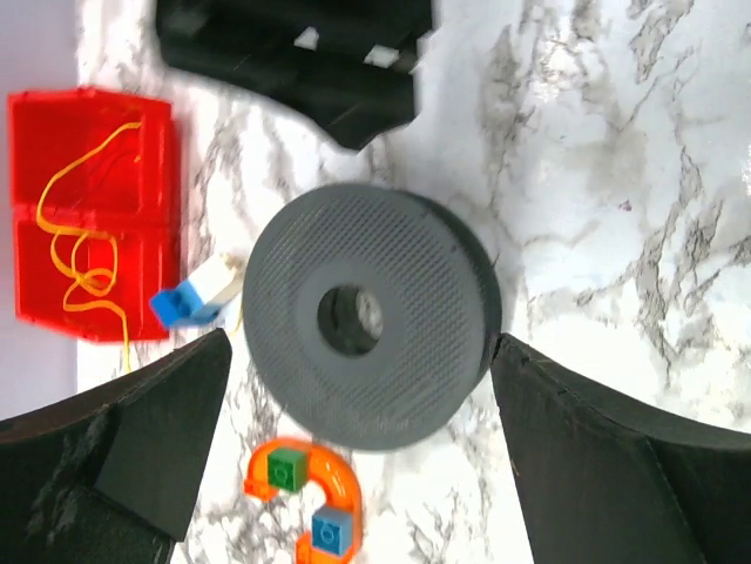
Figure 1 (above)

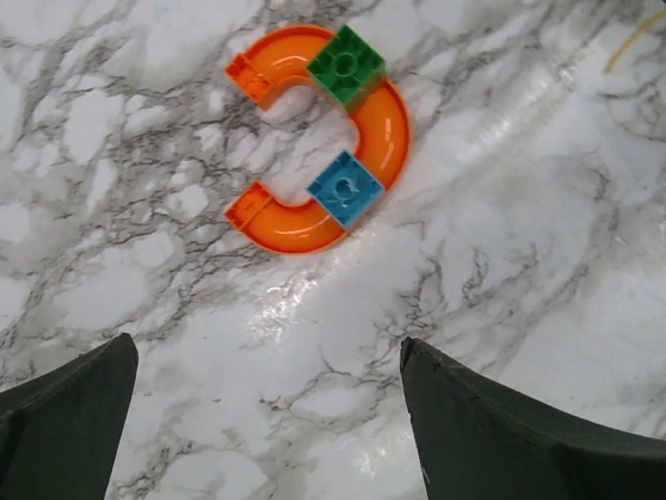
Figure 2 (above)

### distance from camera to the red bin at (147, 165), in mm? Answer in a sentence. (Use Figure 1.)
It's about 445 mm away.

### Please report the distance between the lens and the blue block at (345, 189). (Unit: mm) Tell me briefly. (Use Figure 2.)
Close to 271 mm.

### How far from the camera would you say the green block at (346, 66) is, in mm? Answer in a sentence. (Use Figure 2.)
I'd say 262 mm.

